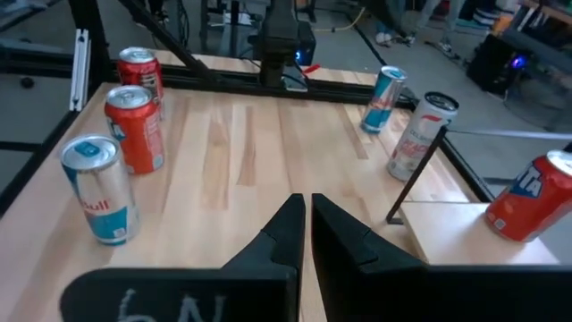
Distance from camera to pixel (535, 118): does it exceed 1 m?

Yes.

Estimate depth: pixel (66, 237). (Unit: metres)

Approximately 0.351 m.

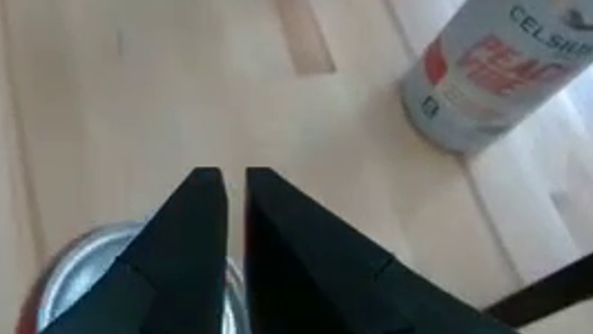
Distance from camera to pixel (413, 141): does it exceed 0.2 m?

Yes.

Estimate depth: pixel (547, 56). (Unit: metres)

Approximately 0.310 m.

